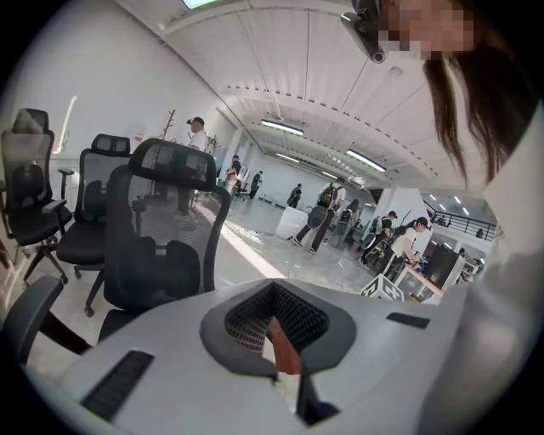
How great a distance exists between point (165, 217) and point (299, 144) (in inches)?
191.38

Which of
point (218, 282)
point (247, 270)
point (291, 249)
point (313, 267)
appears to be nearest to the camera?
point (218, 282)

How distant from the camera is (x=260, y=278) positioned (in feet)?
4.650

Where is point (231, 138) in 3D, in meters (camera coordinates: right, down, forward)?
(-1.468, -2.891, 4.112)

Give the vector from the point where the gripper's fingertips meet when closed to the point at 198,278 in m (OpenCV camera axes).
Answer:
(-0.311, 0.196, 0.350)

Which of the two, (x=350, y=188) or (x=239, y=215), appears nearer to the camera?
(x=239, y=215)

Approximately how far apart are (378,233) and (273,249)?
2.698 meters

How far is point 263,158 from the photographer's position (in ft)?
15.111

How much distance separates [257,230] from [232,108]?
3.648m

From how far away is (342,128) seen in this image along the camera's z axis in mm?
2518

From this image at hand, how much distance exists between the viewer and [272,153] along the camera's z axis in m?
4.581

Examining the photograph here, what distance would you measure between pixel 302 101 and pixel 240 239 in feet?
9.863

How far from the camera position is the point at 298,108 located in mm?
2191

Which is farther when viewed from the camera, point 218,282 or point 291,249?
point 291,249

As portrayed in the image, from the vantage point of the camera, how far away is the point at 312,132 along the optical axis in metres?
3.314

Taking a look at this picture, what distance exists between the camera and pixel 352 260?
313.7 centimetres

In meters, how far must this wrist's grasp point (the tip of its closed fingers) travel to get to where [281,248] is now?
2.358

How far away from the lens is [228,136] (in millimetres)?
3870

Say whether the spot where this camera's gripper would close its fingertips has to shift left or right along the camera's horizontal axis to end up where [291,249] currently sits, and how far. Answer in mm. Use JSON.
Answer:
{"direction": "right", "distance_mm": 368}

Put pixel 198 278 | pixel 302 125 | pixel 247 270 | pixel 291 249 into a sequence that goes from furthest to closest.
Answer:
pixel 302 125 → pixel 291 249 → pixel 247 270 → pixel 198 278

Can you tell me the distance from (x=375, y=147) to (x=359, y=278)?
10.495 ft

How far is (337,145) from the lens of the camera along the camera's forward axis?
346.7 cm

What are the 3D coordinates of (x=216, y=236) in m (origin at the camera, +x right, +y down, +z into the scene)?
(-0.243, 0.082, 0.532)

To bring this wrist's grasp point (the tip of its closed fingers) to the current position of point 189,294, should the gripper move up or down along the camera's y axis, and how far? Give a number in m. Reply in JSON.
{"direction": "down", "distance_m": 0.265}

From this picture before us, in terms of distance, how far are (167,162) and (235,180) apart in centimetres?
311.2

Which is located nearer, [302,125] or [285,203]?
[302,125]

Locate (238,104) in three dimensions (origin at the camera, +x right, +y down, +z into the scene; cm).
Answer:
(-97.9, -327.7, 295.9)
